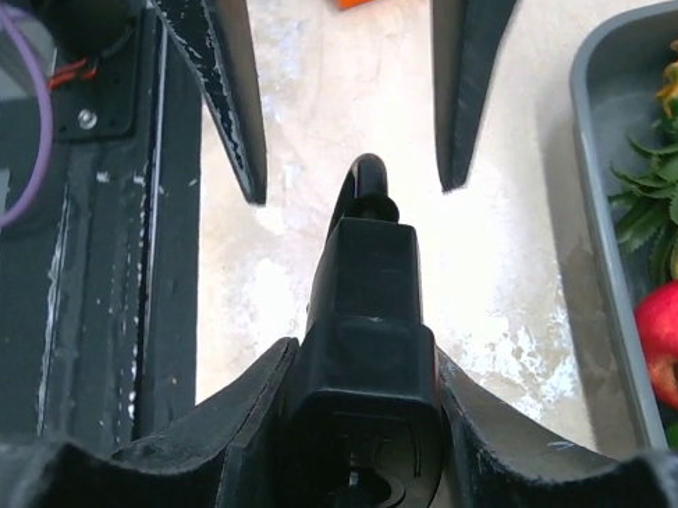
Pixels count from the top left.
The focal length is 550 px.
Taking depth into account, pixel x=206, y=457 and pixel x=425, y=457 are 3.7 cm apart.
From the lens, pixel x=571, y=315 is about 35.0 cm away.
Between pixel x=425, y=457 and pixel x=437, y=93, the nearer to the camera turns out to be pixel x=425, y=457.
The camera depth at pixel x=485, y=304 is 36.0 cm.
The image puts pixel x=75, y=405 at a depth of 36.4 cm.
